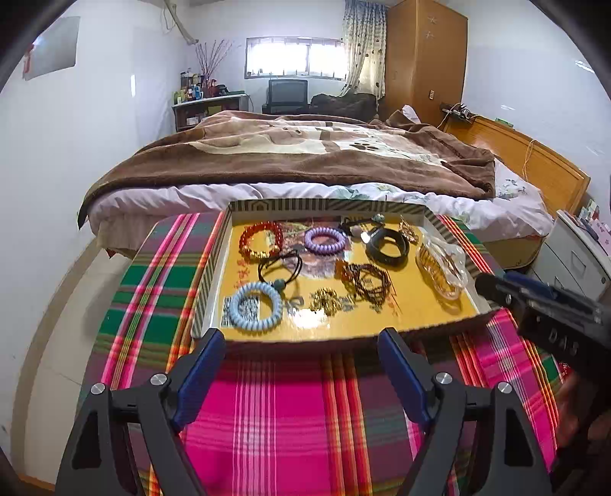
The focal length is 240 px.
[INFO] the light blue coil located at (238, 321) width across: 53 mm
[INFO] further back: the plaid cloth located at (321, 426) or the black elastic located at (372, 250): the black elastic
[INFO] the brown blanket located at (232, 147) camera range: 747 mm
